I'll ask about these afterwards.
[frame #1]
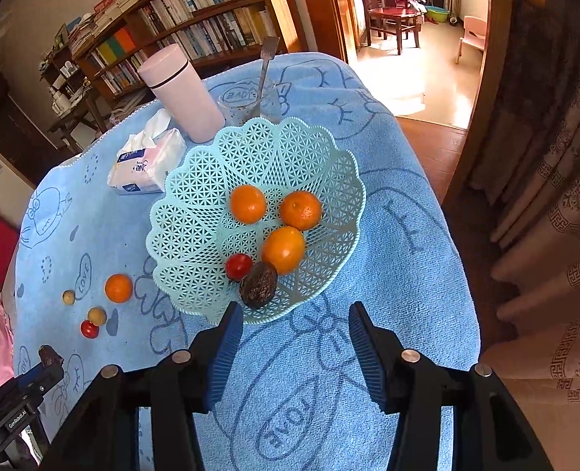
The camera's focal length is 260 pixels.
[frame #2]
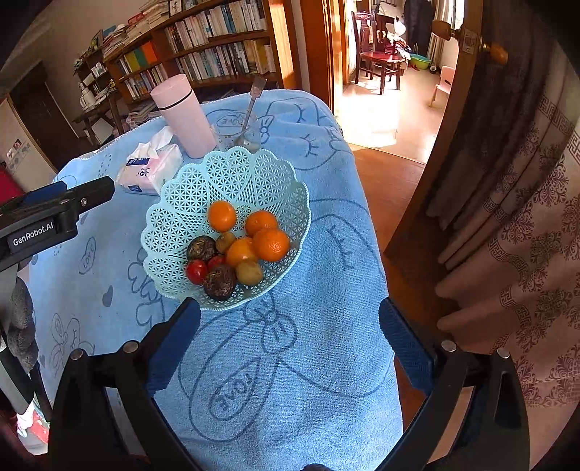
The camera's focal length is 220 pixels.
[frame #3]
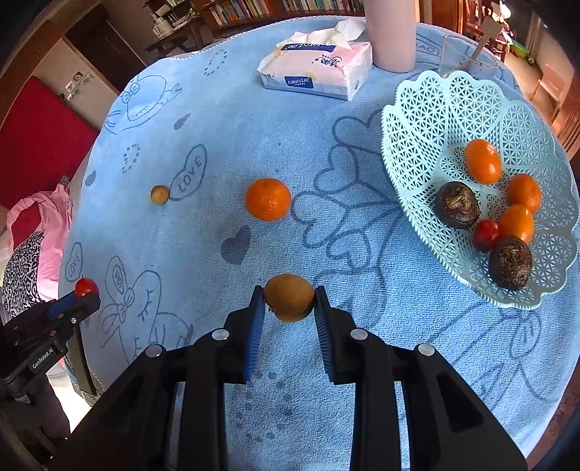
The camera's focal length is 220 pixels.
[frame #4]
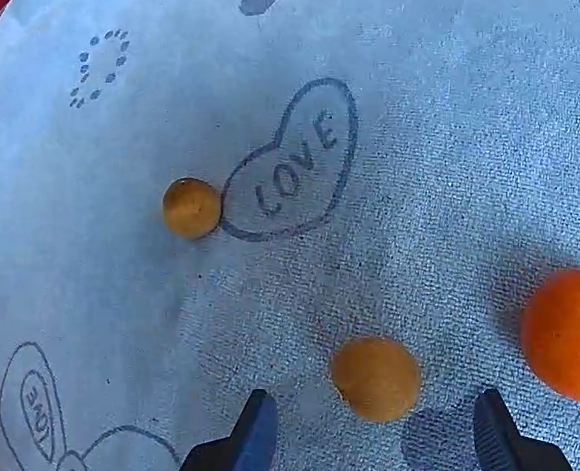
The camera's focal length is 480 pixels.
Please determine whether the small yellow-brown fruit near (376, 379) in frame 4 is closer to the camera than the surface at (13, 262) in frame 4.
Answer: Yes.
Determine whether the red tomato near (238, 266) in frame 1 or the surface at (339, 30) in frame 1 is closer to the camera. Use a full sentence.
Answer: Of the red tomato near (238, 266) in frame 1 and the surface at (339, 30) in frame 1, nearest the camera position is the red tomato near (238, 266) in frame 1.
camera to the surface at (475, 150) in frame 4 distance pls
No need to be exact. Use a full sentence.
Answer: The surface at (475, 150) in frame 4 lies at roughly 7 inches from the camera.
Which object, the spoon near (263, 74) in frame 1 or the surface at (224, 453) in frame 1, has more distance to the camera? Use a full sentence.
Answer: Between the surface at (224, 453) in frame 1 and the spoon near (263, 74) in frame 1, the one that lies farther from the camera is the spoon near (263, 74) in frame 1.
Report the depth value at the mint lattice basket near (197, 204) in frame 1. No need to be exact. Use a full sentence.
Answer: The mint lattice basket near (197, 204) in frame 1 has a depth from the camera of 11 inches.
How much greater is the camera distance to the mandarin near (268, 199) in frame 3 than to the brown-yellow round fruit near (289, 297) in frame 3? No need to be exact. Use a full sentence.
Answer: Along the depth axis, the mandarin near (268, 199) in frame 3 lies beyond the brown-yellow round fruit near (289, 297) in frame 3 by 3 inches.
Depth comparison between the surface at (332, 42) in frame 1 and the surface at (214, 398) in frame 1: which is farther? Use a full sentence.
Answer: Ranking the surface at (332, 42) in frame 1 and the surface at (214, 398) in frame 1 by depth, the farther comes out as the surface at (332, 42) in frame 1.
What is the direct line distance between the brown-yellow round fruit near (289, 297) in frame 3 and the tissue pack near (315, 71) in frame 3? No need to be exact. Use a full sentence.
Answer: The brown-yellow round fruit near (289, 297) in frame 3 and the tissue pack near (315, 71) in frame 3 are 9 inches apart.
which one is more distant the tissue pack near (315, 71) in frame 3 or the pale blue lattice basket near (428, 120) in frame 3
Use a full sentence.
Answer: Between the tissue pack near (315, 71) in frame 3 and the pale blue lattice basket near (428, 120) in frame 3, the greater distance from the camera belongs to the tissue pack.
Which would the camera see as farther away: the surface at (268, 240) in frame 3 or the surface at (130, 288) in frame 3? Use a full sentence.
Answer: Measured from the camera, the farther of the surface at (268, 240) in frame 3 and the surface at (130, 288) in frame 3 is the surface at (130, 288) in frame 3.
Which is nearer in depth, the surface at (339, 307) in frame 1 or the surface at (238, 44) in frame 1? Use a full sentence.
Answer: Measured from the camera, the closer of the surface at (339, 307) in frame 1 and the surface at (238, 44) in frame 1 is the surface at (339, 307) in frame 1.
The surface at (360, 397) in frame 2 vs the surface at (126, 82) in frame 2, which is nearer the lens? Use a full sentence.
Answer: Out of the surface at (360, 397) in frame 2 and the surface at (126, 82) in frame 2, closest to the camera is the surface at (360, 397) in frame 2.
